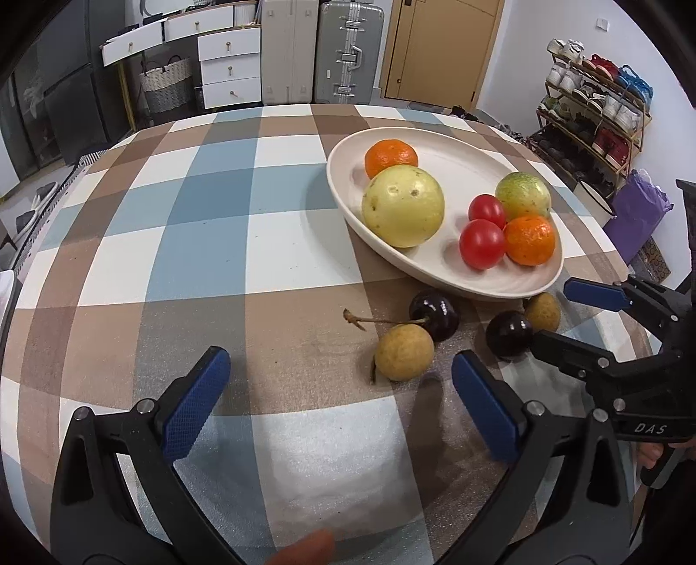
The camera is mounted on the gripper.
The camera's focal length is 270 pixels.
Could you tell me the width of the tan fruit seen at (x=404, y=353)?
3.0 cm

Distance, the plate seen at (x=467, y=171) to the orange seen at (x=385, y=154)?
They're about 13.0 cm apart.

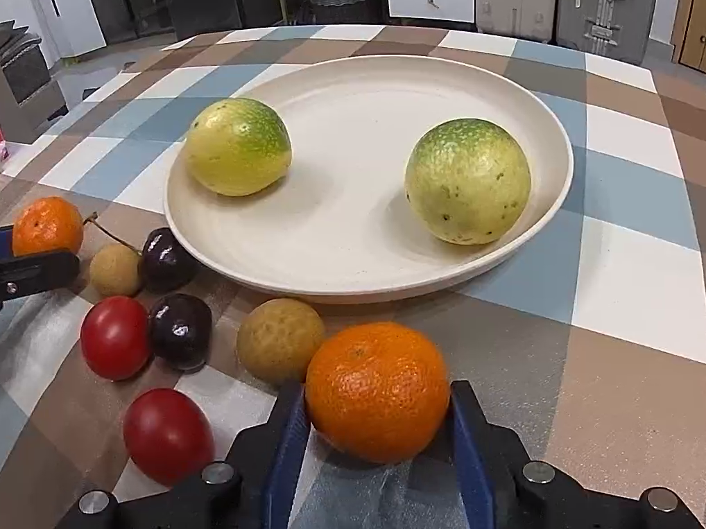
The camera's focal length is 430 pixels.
Could you tell me the width of the orange seen at (x=376, y=380)?
4.2 cm

Distance, the plate seen at (x=334, y=233) to the orange seen at (x=376, y=380)?
They're about 10.9 cm apart.

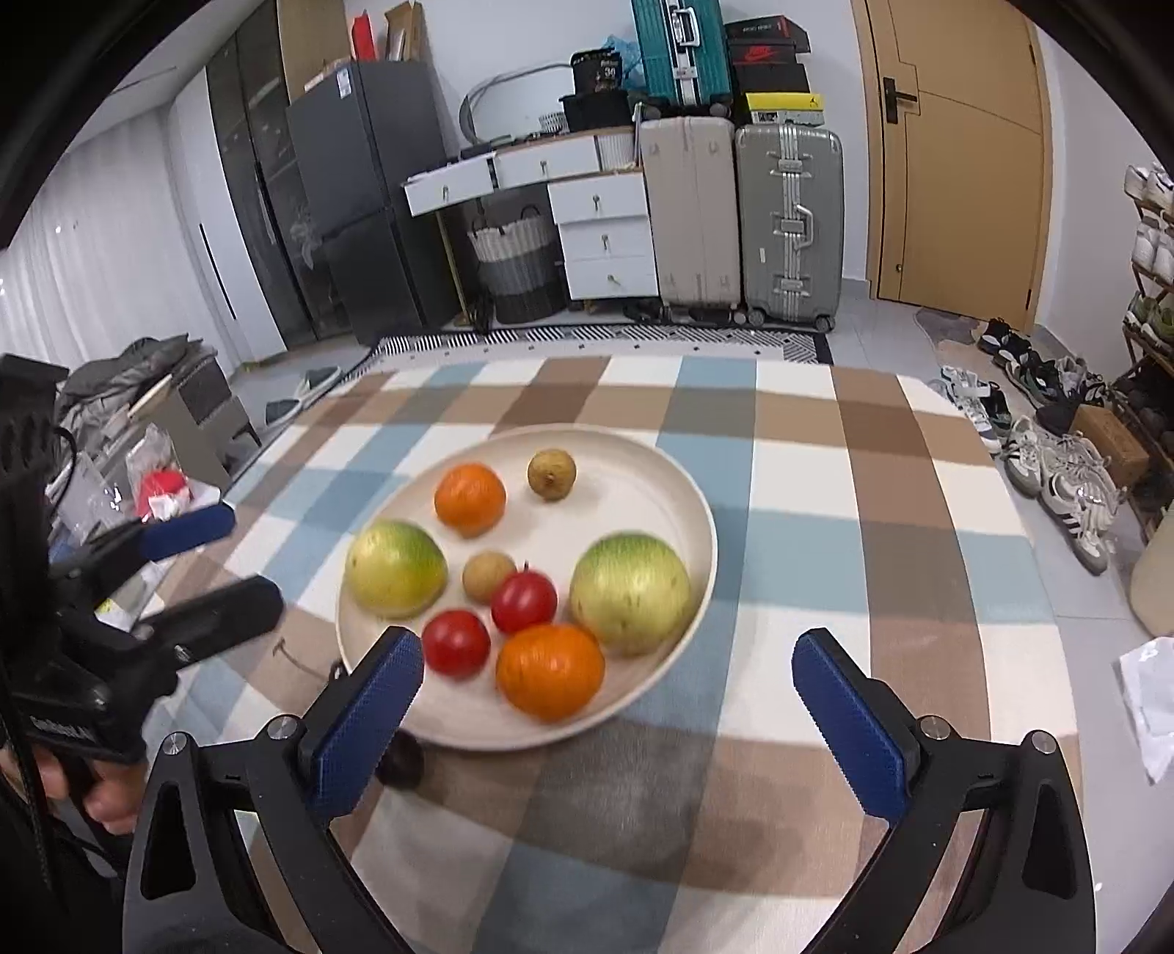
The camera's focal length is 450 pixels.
Distance, the cream plate seen at (x=629, y=485) to the orange seen at (x=552, y=664)?
They're about 14.2 cm apart.

